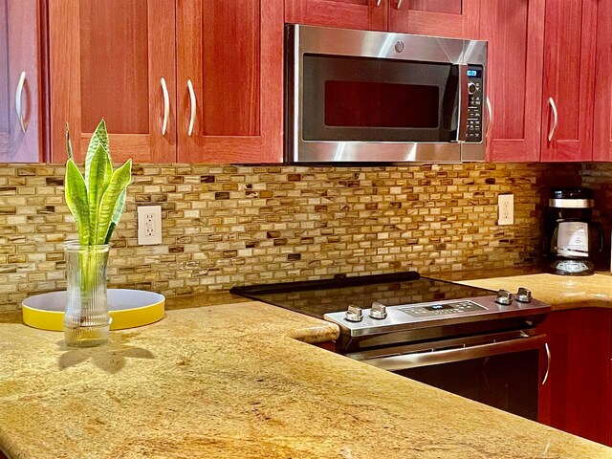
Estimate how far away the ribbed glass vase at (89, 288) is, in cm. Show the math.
Opposite edges: (88, 246), (86, 347)
Actual size: about 23.1 cm
Apparent size = sqrt((88 - 86)^2 + (347 - 246)^2) = 101 px
Focal length: about 820 px
Depth = focal length * actual size / apparent size = 820 * 23.1 / 101 = 187.5 cm
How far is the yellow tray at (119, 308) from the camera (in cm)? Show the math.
Opposite edges: (21, 312), (165, 308)
Actual size: about 37.9 cm
Apparent size = sqrt((165 - 21)^2 + (312 - 308)^2) = 144 px
Depth = focal length * actual size / apparent size = 820 * 37.9 / 144 = 215.8 cm
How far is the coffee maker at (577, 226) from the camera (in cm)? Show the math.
Opposite edges: (574, 187), (574, 275)
Actual size: about 32.9 cm
Apparent size = 275 - 187 = 88 px
Depth = focal length * actual size / apparent size = 820 * 32.9 / 88 = 306.6 cm
